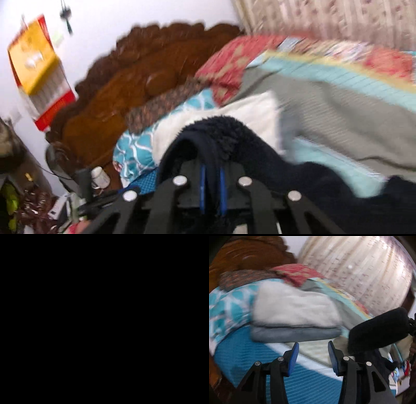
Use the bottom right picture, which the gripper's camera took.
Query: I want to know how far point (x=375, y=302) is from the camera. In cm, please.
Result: 111.9 centimetres
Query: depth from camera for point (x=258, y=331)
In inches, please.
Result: 9.3 inches
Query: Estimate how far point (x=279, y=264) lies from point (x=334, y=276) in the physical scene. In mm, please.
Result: 836 millimetres
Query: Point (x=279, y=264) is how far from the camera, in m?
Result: 0.623 metres
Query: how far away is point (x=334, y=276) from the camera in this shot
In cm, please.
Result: 105.8 centimetres
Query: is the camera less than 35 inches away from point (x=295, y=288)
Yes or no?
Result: Yes
